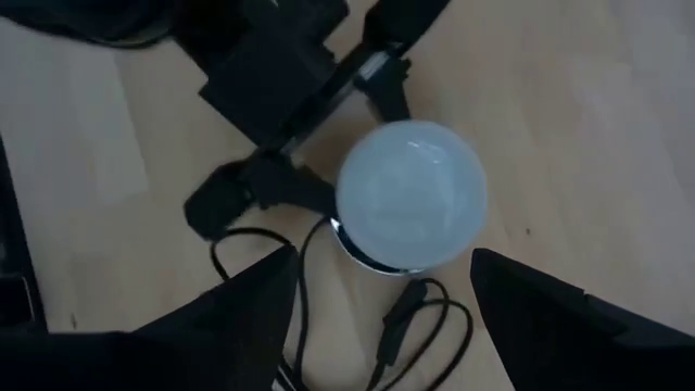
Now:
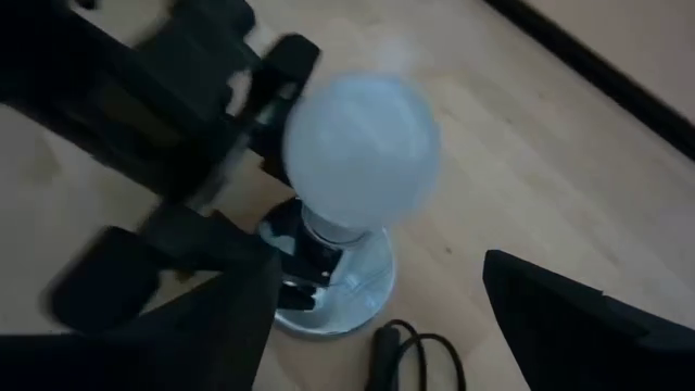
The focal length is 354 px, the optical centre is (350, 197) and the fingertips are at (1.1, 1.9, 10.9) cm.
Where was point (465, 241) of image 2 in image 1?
[548, 227]
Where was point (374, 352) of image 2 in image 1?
[402, 297]
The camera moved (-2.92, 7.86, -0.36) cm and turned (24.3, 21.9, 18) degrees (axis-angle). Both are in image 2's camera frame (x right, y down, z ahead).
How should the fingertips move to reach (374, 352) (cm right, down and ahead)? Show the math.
Match in image 1: (402, 297)
Lens distortion: small
Without the rotation = (402, 297) rotated by (-24.3, -21.9, -18) degrees = (325, 488)
Parallax in y = 488 - 352 = 136 px
Pixels from centre = 488 - 197 = 291 px
Depth = (focal length * move down - pixels from centre * move ahead) / parallax = (354 * 7.86 - 291 * (-0.36)) / 136 = (2782.44 - (-104.76)) / 136 = 2887.2 / 136 = 21.2 cm
Right of the camera = (x - centre x) * depth / focal length = (374 - 350) * 21.2 / 354 = 1.4 cm
Down from the camera = (y - centre y) * depth / focal length = (352 - 197) * 21.2 / 354 = 9.3 cm
From the fingertips = (right, down, depth) - fingertips = (1.4, 9.3, 21.2) - (1.1, 1.9, 10.9) = (0.3, 7.4, 10.3) cm
Would closing now pinch that exact spot? no
